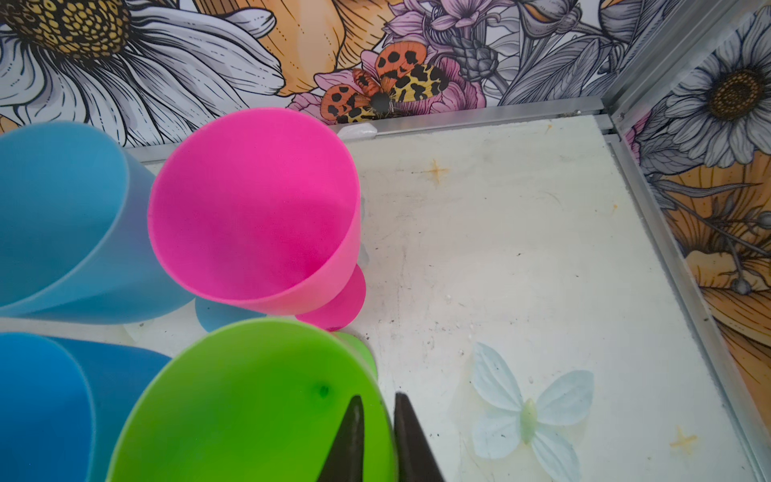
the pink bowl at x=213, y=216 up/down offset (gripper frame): 0.043 m up
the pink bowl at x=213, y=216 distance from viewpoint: 0.134 m
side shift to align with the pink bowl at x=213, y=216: 0.080 m left
